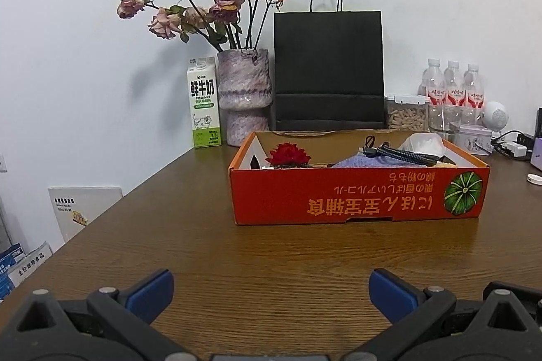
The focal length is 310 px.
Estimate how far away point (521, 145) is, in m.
0.677
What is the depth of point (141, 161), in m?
0.950
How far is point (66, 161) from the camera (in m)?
1.006
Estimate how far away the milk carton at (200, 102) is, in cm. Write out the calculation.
Physical size ~ 7.3 cm
Edge pixels: (189, 103), (218, 101)
Size in the image = sqrt((218 - 189)**2 + (103 - 101)**2) = 29 px
Depth = focal length * physical size / size in the image = 310 * 7.3 / 29 = 78.0 cm
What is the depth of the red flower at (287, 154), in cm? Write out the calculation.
Physical size ~ 5.0 cm
Edge pixels: (270, 154), (307, 154)
Size in the image = 307 - 270 = 37 px
Depth = focal length * physical size / size in the image = 310 * 5.0 / 37 = 41.9 cm
